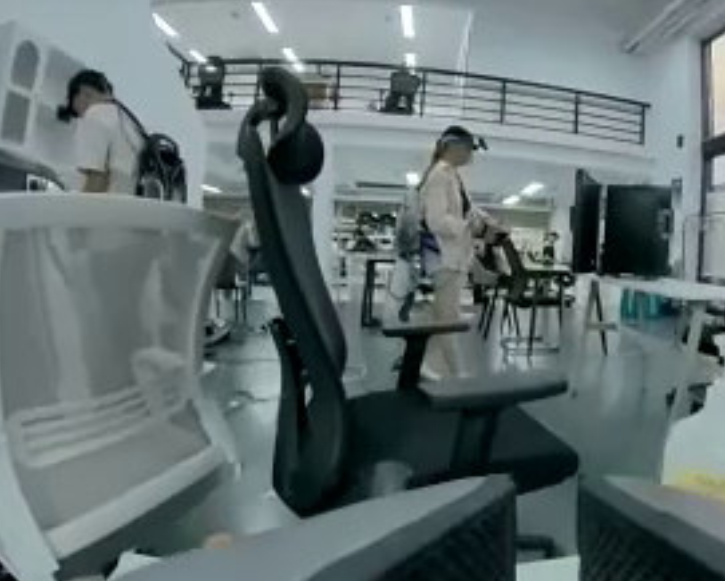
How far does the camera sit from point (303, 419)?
82.6cm

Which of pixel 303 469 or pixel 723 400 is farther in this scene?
pixel 303 469

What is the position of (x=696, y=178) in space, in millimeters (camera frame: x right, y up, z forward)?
(4478, 1643, 4164)

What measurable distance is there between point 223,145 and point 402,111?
2.632 metres

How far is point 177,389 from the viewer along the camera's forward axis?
0.837 meters

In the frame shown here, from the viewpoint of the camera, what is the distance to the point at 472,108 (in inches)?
218.06

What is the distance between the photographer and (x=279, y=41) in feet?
20.368

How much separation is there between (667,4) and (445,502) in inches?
267.71

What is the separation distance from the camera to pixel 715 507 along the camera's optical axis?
0.191 feet

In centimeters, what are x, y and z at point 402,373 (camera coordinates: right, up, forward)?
(10.7, -23.9, 118.1)

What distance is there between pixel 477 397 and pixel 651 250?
5.390 feet

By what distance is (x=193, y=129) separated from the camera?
4352 mm

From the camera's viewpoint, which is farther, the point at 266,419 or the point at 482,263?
the point at 482,263

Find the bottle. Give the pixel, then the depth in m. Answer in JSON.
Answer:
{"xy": [718, 445], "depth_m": 0.230}

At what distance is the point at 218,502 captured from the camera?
1510 mm

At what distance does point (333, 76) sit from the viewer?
19.635ft

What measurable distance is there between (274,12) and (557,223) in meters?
5.487

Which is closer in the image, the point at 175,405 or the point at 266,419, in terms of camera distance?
the point at 175,405
